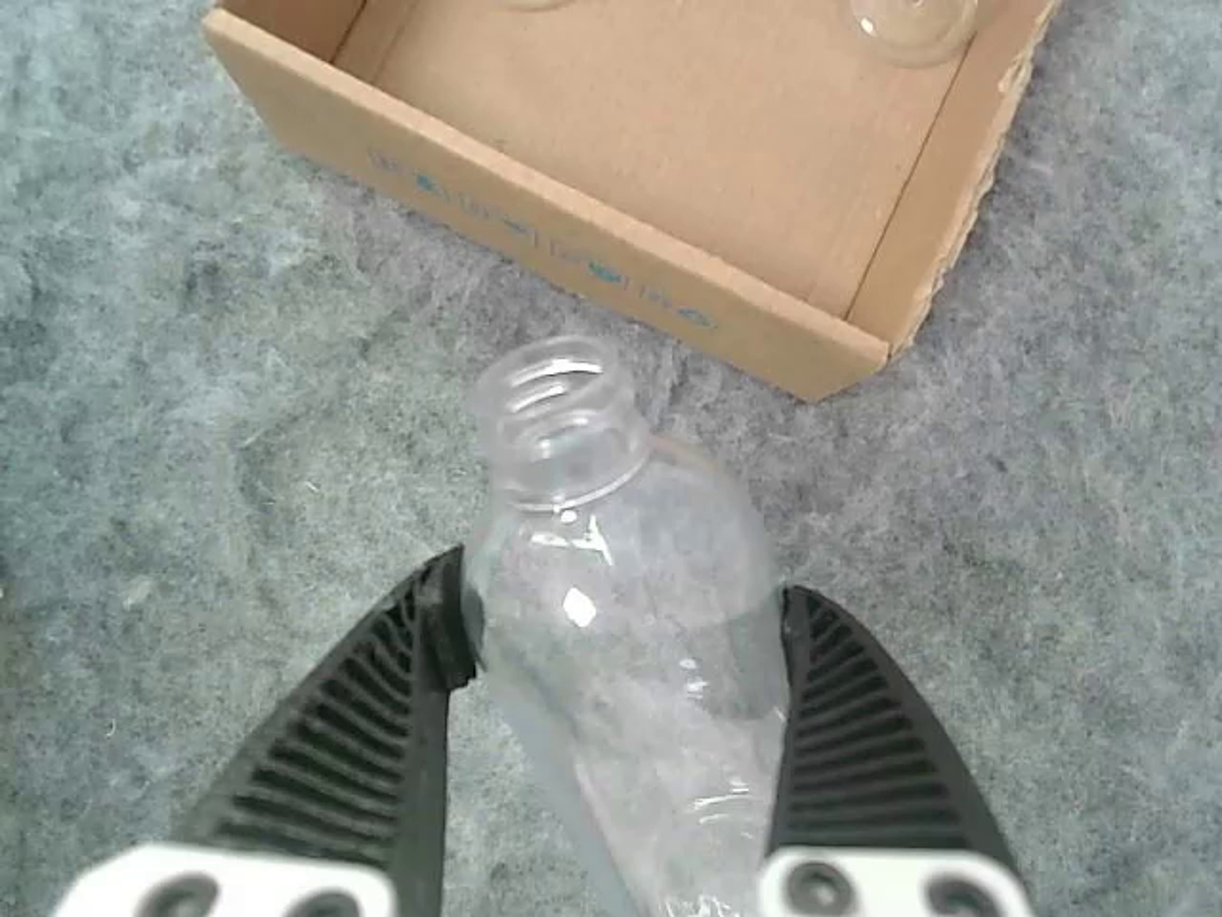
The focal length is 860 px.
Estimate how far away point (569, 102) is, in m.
0.238
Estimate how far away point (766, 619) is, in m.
0.126
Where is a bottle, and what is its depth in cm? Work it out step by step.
Position in the image: (621, 606)
Opposite edges: (468, 626), (779, 626)
Size in pixels = 779 - 468 = 311 px
Real size ≈ 4.5 cm
Distance = focal length · real size / size in pixels = 860 · 4.5 / 311 = 12.4 cm
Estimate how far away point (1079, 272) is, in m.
0.242
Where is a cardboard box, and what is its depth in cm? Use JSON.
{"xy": [711, 167], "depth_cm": 23.8}
